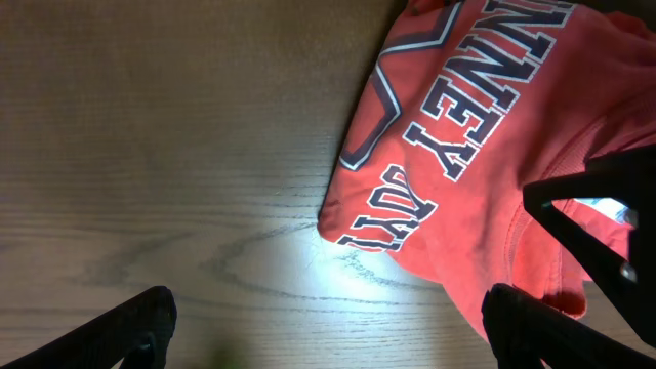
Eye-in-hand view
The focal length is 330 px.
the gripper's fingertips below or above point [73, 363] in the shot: above
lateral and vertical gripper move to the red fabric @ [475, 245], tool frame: right by 97 millimetres; down by 61 millimetres
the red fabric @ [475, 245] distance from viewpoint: 221 millimetres
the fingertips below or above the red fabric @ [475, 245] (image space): below
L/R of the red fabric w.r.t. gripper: right
